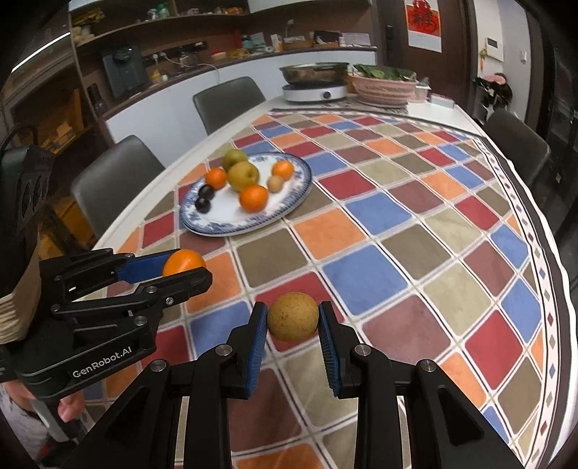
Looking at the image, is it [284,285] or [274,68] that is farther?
[274,68]

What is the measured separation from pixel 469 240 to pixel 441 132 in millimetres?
410

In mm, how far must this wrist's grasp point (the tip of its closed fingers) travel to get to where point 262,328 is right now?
36

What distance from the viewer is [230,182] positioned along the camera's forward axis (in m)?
0.32

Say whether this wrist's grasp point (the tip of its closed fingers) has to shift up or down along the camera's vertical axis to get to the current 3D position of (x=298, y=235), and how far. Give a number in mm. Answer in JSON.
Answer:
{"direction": "up", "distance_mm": 53}

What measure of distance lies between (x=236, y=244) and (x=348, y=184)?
18.3 centimetres

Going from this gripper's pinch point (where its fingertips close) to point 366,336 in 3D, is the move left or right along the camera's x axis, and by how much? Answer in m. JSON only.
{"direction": "right", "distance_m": 0.063}

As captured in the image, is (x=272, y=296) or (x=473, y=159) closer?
(x=272, y=296)

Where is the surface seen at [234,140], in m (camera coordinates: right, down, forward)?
(-0.149, -0.281, 0.514)

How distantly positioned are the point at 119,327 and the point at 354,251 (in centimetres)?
22.1

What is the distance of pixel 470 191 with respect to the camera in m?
0.27

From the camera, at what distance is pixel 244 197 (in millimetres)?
283

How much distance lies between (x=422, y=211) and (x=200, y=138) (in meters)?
1.23

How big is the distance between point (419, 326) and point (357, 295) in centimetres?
6.8

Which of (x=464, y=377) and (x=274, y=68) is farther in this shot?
(x=274, y=68)

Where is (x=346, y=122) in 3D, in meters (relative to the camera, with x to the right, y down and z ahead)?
(0.138, -0.321, 0.492)

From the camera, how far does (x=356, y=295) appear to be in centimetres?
20.3

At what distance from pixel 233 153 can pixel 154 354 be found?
0.32m

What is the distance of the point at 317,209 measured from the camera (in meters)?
0.29

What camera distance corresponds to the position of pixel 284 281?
226 mm

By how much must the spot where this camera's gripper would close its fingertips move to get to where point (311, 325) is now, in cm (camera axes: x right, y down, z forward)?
(0.8, 0.0, -2.9)

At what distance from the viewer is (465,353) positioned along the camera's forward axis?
0.14 metres

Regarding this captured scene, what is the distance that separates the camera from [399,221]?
25.4cm

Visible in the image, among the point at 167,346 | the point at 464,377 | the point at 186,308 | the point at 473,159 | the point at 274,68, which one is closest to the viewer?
the point at 464,377

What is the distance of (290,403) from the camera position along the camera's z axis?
148 mm

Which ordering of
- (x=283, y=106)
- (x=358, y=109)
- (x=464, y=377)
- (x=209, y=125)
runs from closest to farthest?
(x=464, y=377), (x=358, y=109), (x=283, y=106), (x=209, y=125)

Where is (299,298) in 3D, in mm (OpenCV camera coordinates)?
(3, 24, 105)
